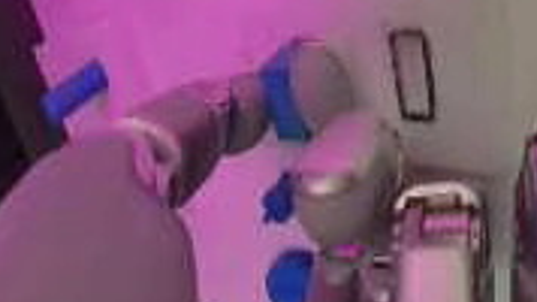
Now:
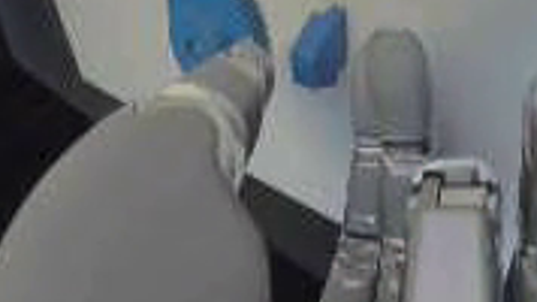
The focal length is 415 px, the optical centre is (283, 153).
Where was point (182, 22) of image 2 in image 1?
out of view
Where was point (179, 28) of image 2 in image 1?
out of view
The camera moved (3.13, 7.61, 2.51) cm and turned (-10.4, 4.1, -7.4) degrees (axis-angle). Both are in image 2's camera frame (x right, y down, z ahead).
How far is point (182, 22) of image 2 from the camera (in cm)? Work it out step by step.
Same point in image 1: out of view, so can't triangulate
Depth by eye ~ 19.2 cm
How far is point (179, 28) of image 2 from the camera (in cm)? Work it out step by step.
Same point in image 1: out of view, so can't triangulate
Depth by eye ~ 19.5 cm
